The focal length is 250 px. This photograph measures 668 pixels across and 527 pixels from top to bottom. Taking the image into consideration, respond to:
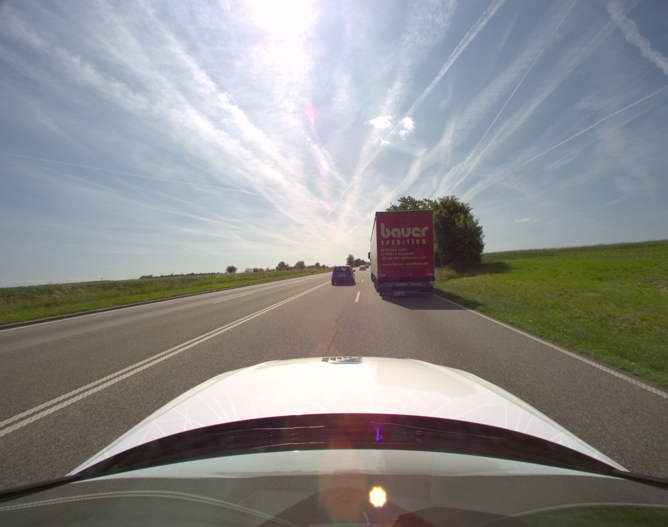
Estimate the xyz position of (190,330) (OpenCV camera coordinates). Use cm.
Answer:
(-372, 169, 627)

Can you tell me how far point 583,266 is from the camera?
14392 millimetres

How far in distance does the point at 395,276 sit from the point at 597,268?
11754 mm

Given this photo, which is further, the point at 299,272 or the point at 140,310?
the point at 299,272

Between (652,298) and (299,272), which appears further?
(299,272)

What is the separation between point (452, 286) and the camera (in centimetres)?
1501

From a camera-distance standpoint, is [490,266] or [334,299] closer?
[334,299]

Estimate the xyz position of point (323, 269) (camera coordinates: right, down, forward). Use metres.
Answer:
(-4.04, 2.03, 66.50)

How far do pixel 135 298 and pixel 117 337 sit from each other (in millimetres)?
8036

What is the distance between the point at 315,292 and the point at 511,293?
9.39m

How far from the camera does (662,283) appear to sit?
9.74 m

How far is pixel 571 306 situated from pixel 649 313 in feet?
5.08

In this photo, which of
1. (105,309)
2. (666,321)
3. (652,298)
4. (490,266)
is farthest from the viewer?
(490,266)

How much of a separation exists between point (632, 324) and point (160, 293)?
19.2 metres

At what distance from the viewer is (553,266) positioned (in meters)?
15.5

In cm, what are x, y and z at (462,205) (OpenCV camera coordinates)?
(1078, -490, 2180)

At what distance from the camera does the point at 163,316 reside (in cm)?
830

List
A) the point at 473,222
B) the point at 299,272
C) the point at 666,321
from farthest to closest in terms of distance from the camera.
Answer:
1. the point at 299,272
2. the point at 473,222
3. the point at 666,321

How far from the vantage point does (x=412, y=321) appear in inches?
263

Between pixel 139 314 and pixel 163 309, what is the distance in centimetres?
99

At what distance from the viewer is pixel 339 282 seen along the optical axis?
18.3m

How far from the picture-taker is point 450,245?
21.0 meters

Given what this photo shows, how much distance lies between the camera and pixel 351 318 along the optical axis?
7.13m
